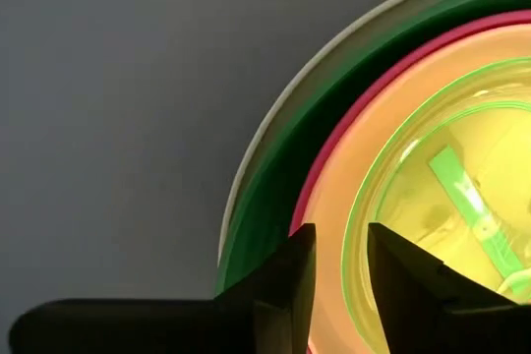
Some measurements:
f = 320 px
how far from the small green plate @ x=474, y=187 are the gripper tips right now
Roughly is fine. about 8 cm
